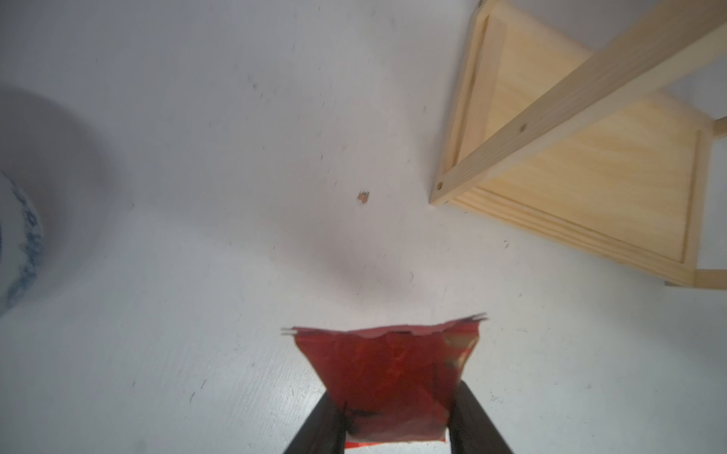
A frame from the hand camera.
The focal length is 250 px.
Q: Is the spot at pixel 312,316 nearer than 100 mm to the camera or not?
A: no
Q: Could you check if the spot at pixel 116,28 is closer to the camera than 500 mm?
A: yes
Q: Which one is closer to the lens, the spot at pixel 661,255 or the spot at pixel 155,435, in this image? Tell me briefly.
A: The spot at pixel 155,435, it seems.
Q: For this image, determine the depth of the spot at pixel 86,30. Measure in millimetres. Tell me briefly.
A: Looks like 180 mm.
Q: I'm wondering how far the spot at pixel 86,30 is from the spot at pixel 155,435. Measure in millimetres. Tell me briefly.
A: It comes to 273 mm.
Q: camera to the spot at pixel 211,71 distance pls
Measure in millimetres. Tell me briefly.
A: It's 196 mm away.
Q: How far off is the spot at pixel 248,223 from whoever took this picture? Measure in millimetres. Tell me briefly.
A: Maybe 198 mm.
